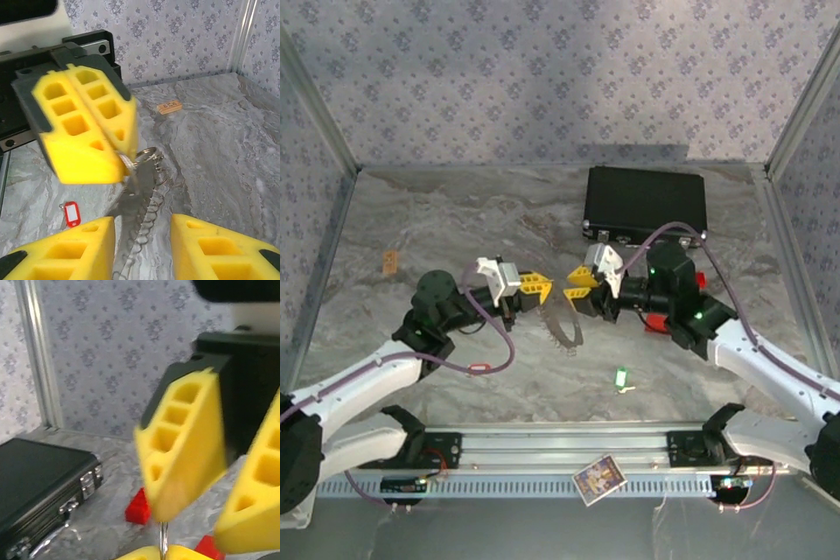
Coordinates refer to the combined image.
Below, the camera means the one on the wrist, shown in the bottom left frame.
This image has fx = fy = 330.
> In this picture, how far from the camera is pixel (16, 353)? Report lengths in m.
Roughly 0.809 metres.
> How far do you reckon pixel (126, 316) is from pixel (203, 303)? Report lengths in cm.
Roughly 17.4 centimetres.
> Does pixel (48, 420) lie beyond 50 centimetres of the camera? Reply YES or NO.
YES.
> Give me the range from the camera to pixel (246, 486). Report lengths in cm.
Roughly 10.7 centimetres.
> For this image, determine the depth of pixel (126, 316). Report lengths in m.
Roughly 0.748 metres.
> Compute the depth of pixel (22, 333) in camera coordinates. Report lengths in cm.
Roughly 82.3 centimetres.
